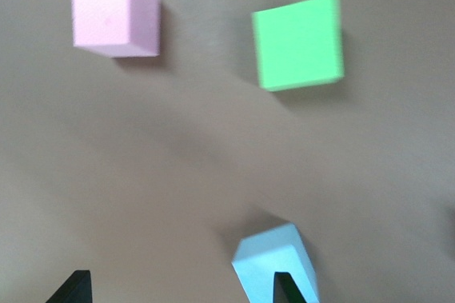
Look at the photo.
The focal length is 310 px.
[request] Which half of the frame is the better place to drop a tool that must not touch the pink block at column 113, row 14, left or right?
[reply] right
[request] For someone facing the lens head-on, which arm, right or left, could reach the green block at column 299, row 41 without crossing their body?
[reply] left
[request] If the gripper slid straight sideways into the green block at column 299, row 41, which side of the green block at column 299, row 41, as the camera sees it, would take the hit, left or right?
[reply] left
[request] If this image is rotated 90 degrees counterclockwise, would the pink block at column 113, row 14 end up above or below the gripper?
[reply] below
